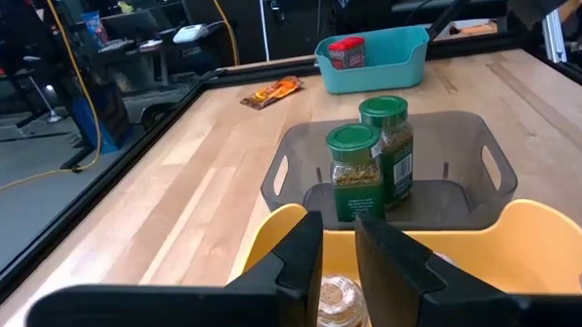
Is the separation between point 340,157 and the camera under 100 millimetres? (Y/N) N
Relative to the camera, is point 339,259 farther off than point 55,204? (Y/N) N
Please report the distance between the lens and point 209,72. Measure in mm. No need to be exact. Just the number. 896
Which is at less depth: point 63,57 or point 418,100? point 418,100
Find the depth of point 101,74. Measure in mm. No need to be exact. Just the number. 2746
